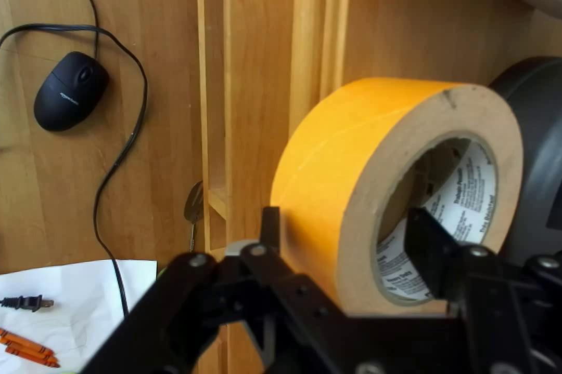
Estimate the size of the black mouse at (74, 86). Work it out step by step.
Physical size ≈ 10.7 cm
Edge pixels: (46, 129), (93, 58)
Size in the image = √((93 - 46)² + (129 - 58)²) = 85 px
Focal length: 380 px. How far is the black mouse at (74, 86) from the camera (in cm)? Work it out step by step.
Distance from the camera = focal length × physical size / size in the image = 380 × 10.7 / 85 = 47.8 cm
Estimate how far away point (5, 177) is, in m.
0.483
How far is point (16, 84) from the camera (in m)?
0.460
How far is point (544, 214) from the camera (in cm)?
19.5
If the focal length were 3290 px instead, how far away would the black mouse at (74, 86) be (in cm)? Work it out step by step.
Distance from the camera = focal length × physical size / size in the image = 3290 × 10.7 / 85 = 414.2 cm
